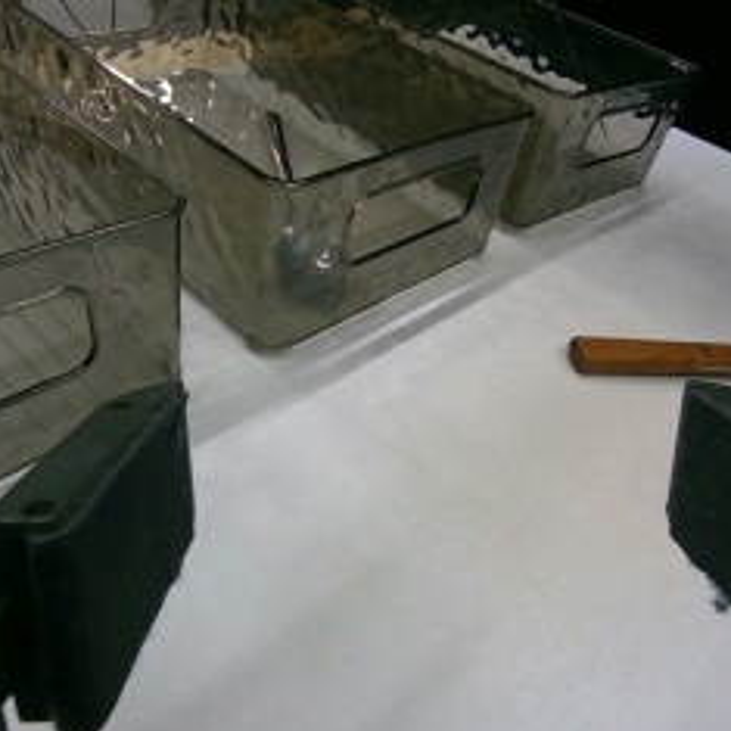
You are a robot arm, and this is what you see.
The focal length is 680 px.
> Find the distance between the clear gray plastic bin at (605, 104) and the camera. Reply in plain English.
That's 0.348 m.
